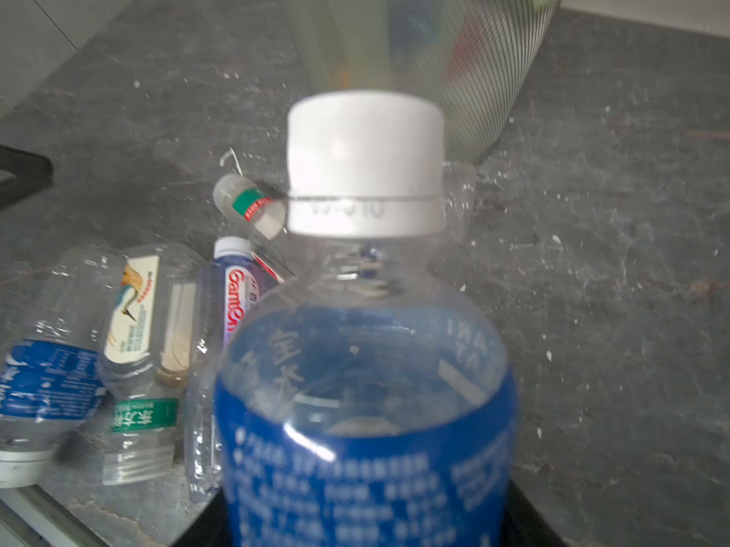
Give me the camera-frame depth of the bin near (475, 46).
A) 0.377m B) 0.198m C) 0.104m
B
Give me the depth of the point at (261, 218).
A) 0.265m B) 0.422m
A
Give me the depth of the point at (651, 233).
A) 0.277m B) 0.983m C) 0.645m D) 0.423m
A
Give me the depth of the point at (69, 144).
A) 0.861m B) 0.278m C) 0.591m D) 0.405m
D
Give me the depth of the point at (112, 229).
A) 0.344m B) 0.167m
A
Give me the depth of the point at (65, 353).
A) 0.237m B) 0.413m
A
